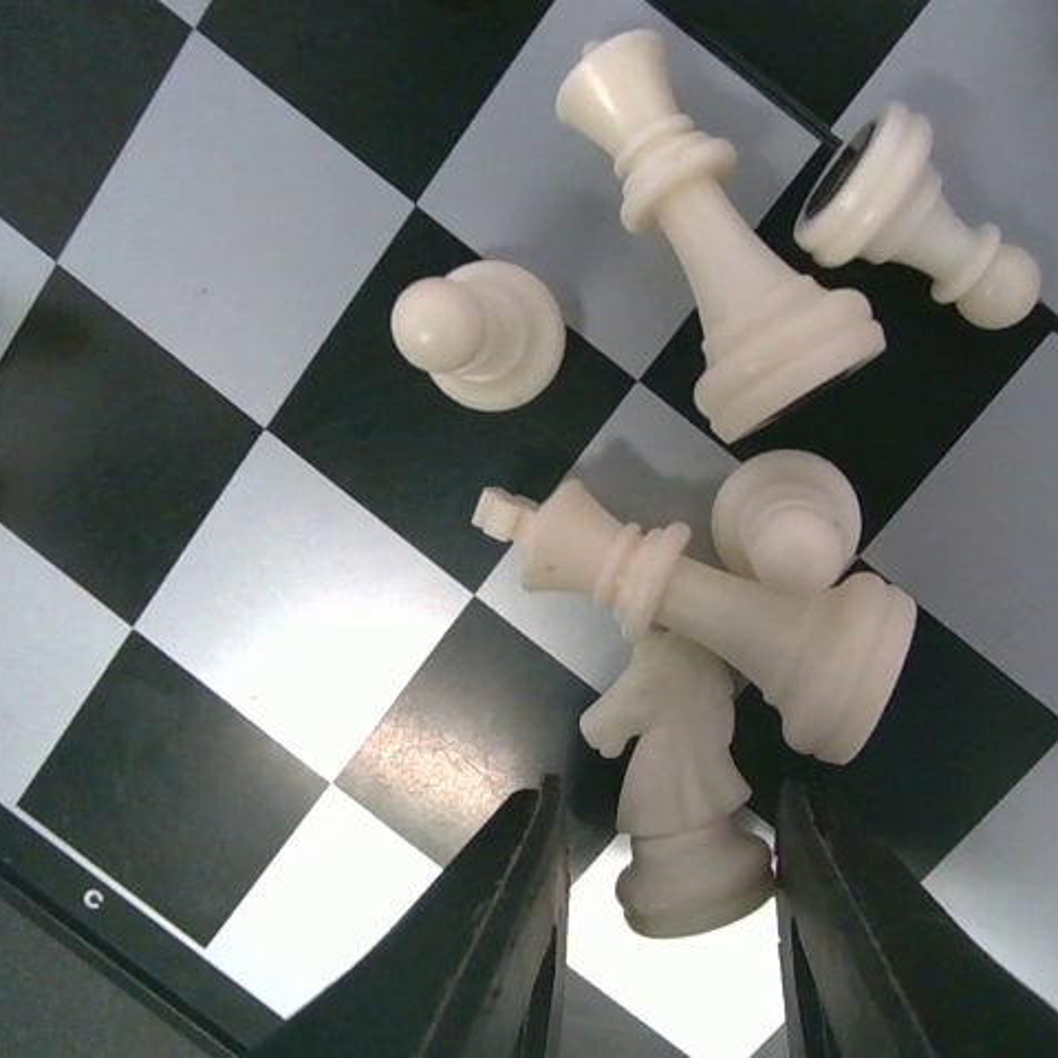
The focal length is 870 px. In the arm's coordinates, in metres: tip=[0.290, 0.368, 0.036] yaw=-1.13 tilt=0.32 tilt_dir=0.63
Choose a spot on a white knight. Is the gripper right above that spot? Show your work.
White knight: pixel (688, 849)
Where the gripper would land: (670, 831)
Error right in the picture ~ 0.002 m
Error up in the picture ~ -0.001 m
Picture right, in the arm's axes = (cos(yaw), sin(yaw)) = (cos(-1.13), sin(-1.13)) = (0.427, -0.904)
Picture up, in the arm's axes = (-sin(yaw), cos(yaw)) = (0.904, 0.427)
Move = error right * picture right + error up * picture up = 0.002 * (0.427, -0.904) + (-0.001) * (0.904, 0.427) = (0.000, -0.002) m
Goal = tip + move = (0.290, 0.368) + (0.000, -0.002) = (0.290, 0.366) m
Distance to move = sqrt(0.000**2 + (-0.002)**2) = 0.002 m
Lined up (within 0.02 m)? 0.002 < 0.02, so yes
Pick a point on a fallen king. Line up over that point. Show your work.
Fallen king: pixel (721, 596)
Where the gripper would land: (670, 831)
Error right in the picture ~ 0.005 m
Error up in the picture ~ 0.027 m
Picture right, in the arm's axes = (cos(yaw), sin(yaw)) = (cos(-1.13), sin(-1.13)) = (0.427, -0.904)
Picture up, in the arm's axes = (-sin(yaw), cos(yaw)) = (0.904, 0.427)
Move = error right * picture right + error up * picture up = 0.005 * (0.427, -0.904) + 0.027 * (0.904, 0.427) = (0.027, 0.007) m
Goal = tip + move = (0.290, 0.368) + (0.027, 0.007) = (0.317, 0.375) m
Distance to move = sqrt(0.027**2 + 0.007**2) = 0.028 m
Lined up before the move (within 0.02 m)? 0.028 >= 0.02, so no
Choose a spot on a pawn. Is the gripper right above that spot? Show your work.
Pawn: pixel (787, 519)
Where the gripper would land: (670, 831)
Error right in the picture ~ 0.012 m
Error up in the picture ~ 0.037 m
Picture right, in the arm's axes = (cos(yaw), sin(yaw)) = (cos(-1.13), sin(-1.13)) = (0.427, -0.904)
Picture up, in the arm's axes = (-sin(yaw), cos(yaw)) = (0.904, 0.427)
Move = error right * picture right + error up * picture up = 0.012 * (0.427, -0.904) + 0.037 * (0.904, 0.427) = (0.039, 0.005) m
Goal = tip + move = (0.290, 0.368) + (0.039, 0.005) = (0.329, 0.373) m
Distance to move = sqrt(0.039**2 + 0.005**2) = 0.039 m
Lined up (within 0.02 m)? 0.039 >= 0.02, so no
